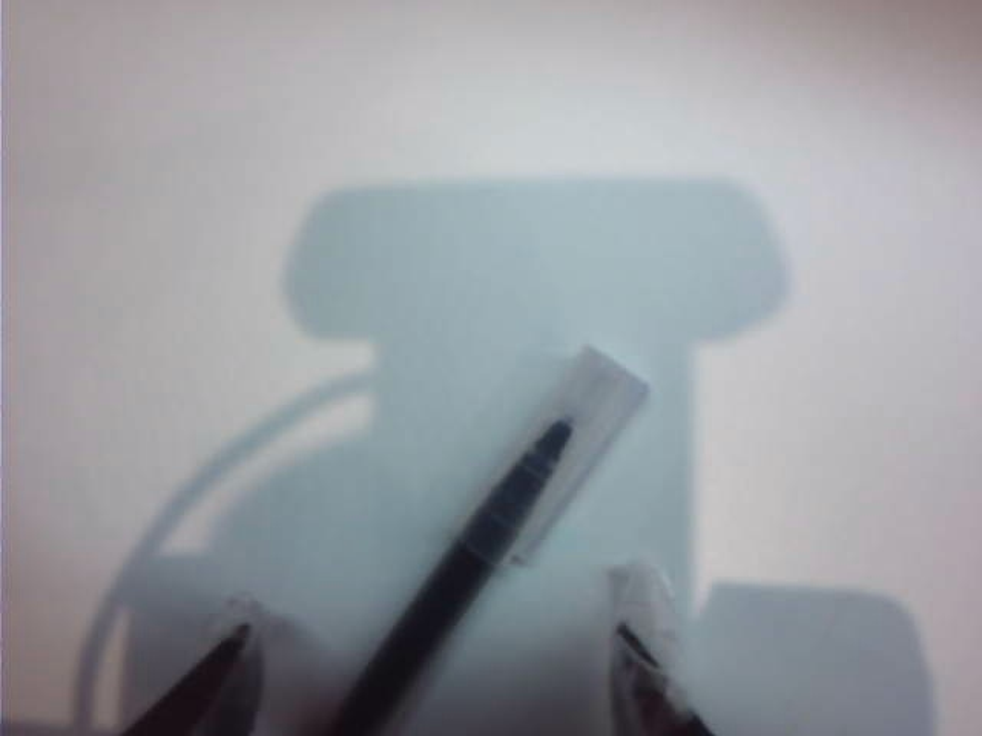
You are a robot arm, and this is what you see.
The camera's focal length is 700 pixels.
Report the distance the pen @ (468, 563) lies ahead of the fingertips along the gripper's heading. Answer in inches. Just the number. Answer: 0.7
